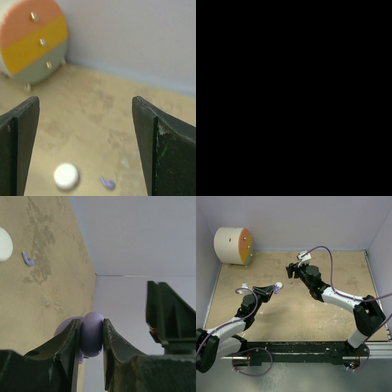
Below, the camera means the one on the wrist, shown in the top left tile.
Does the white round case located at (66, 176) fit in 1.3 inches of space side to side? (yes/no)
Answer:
no
